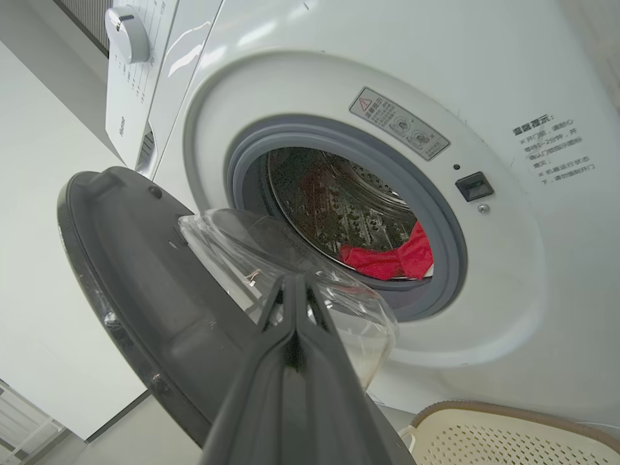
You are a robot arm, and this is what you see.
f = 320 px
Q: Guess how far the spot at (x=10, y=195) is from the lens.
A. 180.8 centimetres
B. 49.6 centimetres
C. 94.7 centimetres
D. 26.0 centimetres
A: C
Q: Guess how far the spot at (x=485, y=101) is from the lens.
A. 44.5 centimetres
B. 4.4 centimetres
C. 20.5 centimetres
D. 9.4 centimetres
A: C
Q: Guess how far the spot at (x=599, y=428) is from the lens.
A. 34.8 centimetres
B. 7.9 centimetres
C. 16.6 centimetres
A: A
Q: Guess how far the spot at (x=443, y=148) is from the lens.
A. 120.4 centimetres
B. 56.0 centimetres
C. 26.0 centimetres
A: C
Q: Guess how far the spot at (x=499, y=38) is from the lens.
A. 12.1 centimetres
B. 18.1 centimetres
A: B
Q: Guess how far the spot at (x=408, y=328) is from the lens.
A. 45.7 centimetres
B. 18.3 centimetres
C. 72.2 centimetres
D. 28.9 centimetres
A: A
